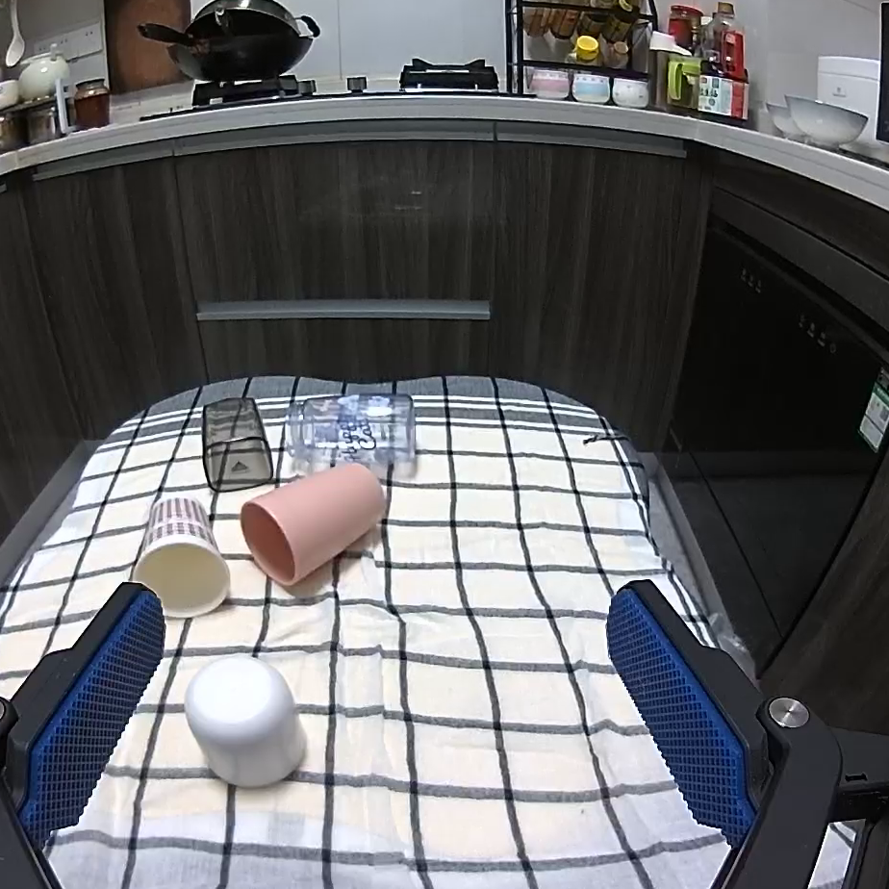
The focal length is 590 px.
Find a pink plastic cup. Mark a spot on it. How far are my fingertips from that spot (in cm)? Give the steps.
Where the fingertips would meet: pixel (390, 589), depth ≈ 12.9 cm
Pink plastic cup: pixel (298, 525), depth ≈ 43.7 cm
Forward = object depth - fingertip depth = 43.7 - 12.9 = 30.8 cm
Right of the fingertips ≈ -6.6 cm
Down from the fingertips ≈ 3.8 cm
Straight-line distance = √(forward² + right² + down²) = √(30.8² + (-6.6)² + 3.8²) = 31.7 cm
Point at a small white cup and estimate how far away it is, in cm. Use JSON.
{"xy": [240, 707], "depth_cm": 29.5}
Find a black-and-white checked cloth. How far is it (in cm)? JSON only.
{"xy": [480, 833], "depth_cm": 28.4}
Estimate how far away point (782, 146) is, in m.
0.60
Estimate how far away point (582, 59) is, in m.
1.12
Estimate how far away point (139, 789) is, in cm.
30.1
